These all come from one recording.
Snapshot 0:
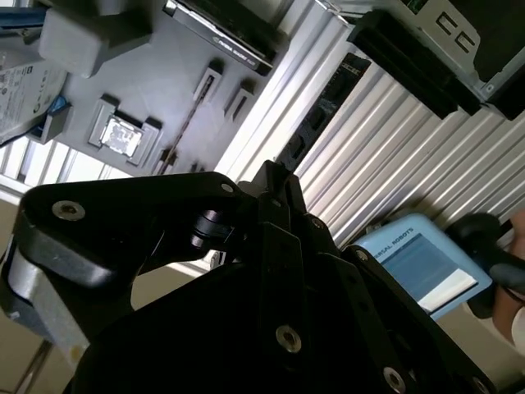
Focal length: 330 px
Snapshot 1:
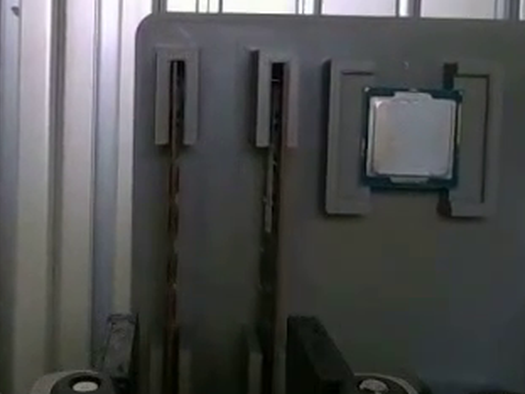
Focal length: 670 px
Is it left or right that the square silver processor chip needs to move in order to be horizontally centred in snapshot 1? left
